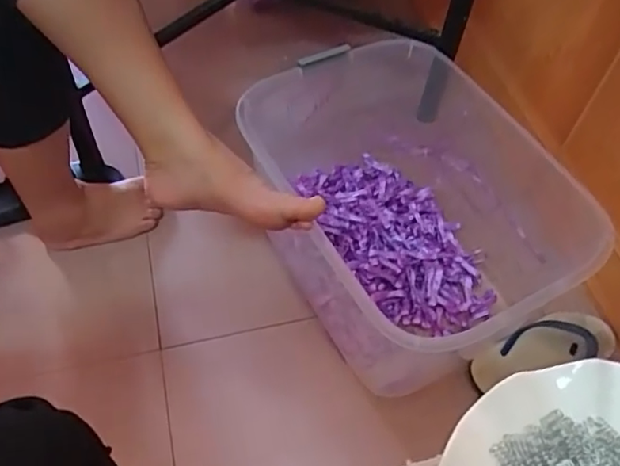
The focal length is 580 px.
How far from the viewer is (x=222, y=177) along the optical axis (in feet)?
2.135

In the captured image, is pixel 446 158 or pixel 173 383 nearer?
pixel 173 383

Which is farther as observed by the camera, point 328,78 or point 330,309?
point 328,78

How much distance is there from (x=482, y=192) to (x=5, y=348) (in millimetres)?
870

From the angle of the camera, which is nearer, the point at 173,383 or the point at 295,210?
the point at 295,210

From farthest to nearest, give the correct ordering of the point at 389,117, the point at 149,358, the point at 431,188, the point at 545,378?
1. the point at 389,117
2. the point at 431,188
3. the point at 149,358
4. the point at 545,378

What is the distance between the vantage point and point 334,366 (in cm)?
85.3

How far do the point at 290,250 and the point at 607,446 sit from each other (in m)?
0.623

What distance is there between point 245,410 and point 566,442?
2.051 ft

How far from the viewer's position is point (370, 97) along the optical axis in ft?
3.510

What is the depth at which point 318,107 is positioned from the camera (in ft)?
3.526

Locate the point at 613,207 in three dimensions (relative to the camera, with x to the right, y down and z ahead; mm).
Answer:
(428, -36, 819)

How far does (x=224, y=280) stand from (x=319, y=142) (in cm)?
34.9

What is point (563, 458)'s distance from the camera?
0.296 meters

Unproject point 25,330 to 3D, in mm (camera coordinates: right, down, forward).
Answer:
(-495, 169, 1003)

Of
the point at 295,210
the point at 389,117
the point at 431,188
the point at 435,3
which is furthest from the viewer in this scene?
the point at 435,3

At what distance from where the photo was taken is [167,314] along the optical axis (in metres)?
1.003

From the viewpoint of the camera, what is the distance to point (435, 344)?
0.610 m

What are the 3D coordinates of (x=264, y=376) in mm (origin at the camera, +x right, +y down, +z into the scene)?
(-67, 212, 858)

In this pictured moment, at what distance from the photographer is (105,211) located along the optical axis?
2.974ft

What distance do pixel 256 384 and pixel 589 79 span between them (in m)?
0.689

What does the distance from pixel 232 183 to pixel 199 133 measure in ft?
0.219

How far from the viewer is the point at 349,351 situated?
0.850m
